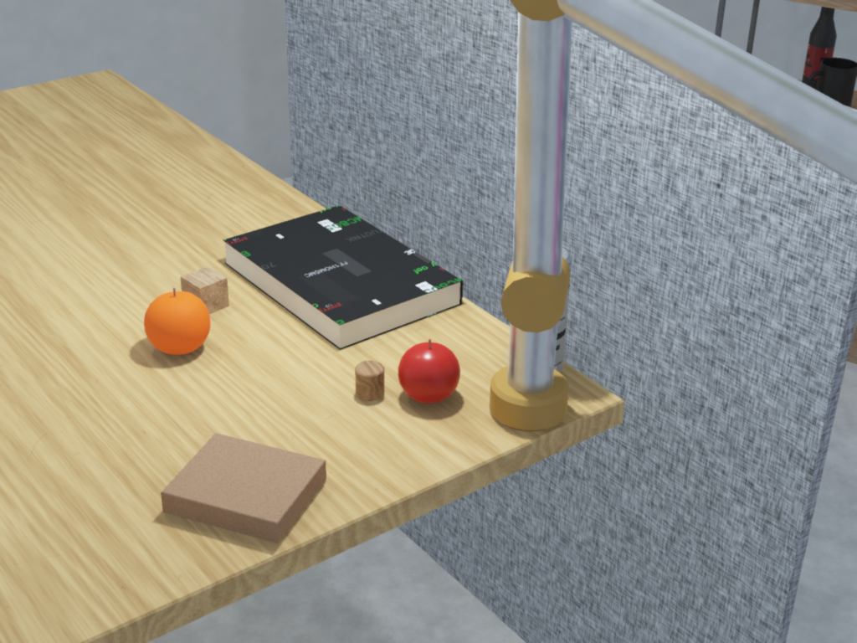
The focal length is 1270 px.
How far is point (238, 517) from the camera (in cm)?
106.2
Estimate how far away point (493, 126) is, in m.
1.859
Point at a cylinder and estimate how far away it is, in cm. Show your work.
Pixel: (370, 380)
Endpoints: (369, 361), (369, 400)
Size in pixels = 400 - 361 = 39 px
Actual size: about 3.9 cm
Distance from the camera = focal length * actual size / size in pixels = 1270 * 3.9 / 39 = 127.0 cm
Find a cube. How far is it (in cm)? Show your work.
Pixel: (207, 288)
Endpoints: (198, 269), (214, 311)
Size in pixels = sqrt((214 - 198)^2 + (311 - 269)^2) = 45 px
Actual size: about 4.9 cm
Distance from the camera = focal length * actual size / size in pixels = 1270 * 4.9 / 45 = 138.3 cm
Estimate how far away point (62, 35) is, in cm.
353.5
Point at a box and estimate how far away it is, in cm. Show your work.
Pixel: (244, 487)
Endpoints: (181, 471), (307, 503)
Size in pixels = sqrt((307 - 181)^2 + (503 - 471)^2) = 130 px
Actual size: about 11.5 cm
Distance from the camera = focal length * actual size / size in pixels = 1270 * 11.5 / 130 = 112.3 cm
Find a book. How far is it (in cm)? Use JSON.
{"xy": [342, 275], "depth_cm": 140.5}
